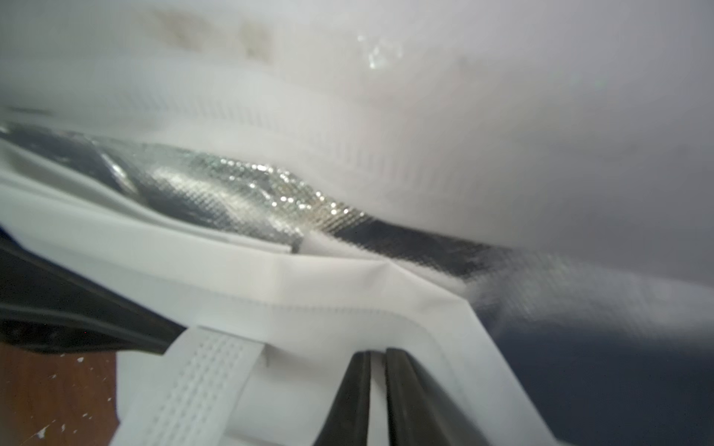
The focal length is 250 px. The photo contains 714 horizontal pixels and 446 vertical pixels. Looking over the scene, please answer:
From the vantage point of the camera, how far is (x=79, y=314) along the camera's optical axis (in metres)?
0.077

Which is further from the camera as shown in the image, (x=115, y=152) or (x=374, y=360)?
(x=374, y=360)

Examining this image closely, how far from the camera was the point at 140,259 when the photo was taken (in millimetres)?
81

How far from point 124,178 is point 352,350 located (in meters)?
0.096

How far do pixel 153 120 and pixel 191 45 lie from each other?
0.96 inches

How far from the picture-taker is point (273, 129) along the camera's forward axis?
0.220 feet

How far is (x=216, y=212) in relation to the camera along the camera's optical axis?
77 millimetres

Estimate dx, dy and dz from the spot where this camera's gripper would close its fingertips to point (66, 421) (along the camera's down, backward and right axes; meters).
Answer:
(0.117, -0.133, -0.277)

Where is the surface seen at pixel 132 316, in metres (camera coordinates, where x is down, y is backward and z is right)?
(0.028, -0.081, -0.076)

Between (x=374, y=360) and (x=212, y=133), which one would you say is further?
(x=374, y=360)

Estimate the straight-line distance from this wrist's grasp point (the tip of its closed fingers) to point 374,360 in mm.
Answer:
6

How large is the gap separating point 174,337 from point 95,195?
1.91 inches

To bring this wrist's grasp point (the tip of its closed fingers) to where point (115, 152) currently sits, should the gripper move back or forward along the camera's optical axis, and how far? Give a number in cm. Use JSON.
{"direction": "back", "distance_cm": 2.0}

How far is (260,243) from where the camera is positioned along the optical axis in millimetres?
82

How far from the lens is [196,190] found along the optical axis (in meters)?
0.076

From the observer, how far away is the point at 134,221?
7.7cm

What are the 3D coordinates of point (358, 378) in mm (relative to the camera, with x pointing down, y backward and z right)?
(43, -75, -2)

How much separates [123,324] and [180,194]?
0.045m

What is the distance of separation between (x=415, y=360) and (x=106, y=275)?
109 mm

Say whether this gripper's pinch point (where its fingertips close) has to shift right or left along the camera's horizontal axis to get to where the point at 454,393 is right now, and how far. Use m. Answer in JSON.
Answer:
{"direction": "right", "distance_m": 0.025}

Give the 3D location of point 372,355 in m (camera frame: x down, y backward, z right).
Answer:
(0.050, -0.102, 0.003)

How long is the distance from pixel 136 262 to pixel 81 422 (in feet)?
0.936

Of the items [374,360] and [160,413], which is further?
[374,360]

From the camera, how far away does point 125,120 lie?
7.1cm

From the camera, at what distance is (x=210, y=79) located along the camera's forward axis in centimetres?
6.3
